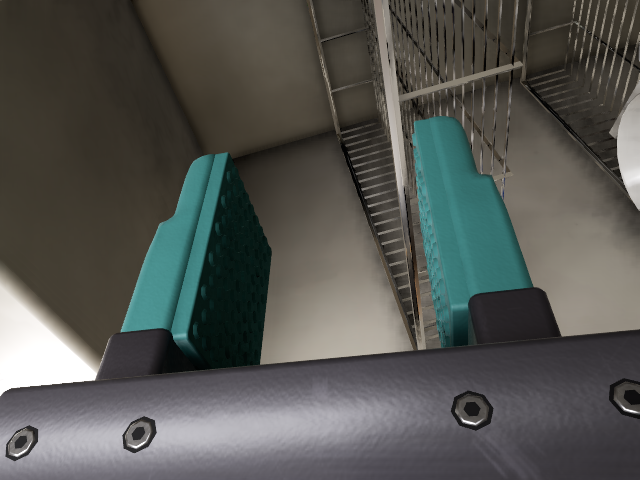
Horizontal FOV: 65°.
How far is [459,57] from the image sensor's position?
1.972 ft

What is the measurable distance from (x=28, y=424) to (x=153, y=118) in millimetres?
429

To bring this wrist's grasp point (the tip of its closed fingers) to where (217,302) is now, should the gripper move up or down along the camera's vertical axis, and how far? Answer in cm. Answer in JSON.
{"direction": "down", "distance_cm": 2.4}

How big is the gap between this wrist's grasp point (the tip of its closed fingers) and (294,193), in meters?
0.45

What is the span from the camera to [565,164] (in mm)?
514

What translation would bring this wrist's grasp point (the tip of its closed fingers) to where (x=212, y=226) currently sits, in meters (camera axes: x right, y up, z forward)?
(-0.026, -0.009, -0.027)

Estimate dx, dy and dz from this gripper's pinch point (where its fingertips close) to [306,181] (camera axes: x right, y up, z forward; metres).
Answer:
(-0.019, 0.056, 0.451)

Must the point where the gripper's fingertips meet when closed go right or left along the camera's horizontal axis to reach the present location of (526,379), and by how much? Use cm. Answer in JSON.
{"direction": "right", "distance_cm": 2.2}

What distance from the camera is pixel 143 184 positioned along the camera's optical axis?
15.27 inches

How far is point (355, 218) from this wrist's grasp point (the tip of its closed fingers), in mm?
395

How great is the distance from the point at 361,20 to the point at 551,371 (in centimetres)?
55.2

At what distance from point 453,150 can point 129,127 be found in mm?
346

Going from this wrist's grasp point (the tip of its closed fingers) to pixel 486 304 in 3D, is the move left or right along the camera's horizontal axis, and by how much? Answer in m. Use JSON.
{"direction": "right", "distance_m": 0.021}

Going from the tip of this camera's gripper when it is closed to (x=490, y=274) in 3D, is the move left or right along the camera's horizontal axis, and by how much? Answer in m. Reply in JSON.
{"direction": "right", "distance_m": 0.024}

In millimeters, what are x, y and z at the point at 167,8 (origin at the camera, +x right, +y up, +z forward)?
(-154, 234, 507)

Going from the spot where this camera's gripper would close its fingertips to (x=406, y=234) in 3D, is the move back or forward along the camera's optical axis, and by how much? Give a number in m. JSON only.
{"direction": "forward", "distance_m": 0.136}

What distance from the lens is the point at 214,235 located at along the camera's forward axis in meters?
0.10

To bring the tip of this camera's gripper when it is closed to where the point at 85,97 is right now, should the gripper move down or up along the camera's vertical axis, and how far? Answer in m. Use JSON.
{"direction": "up", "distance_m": 0.081}

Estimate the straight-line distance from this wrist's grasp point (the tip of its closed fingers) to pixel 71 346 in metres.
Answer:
0.18

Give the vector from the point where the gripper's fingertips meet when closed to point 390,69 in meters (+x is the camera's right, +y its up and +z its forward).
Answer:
(0.024, 0.055, 0.067)
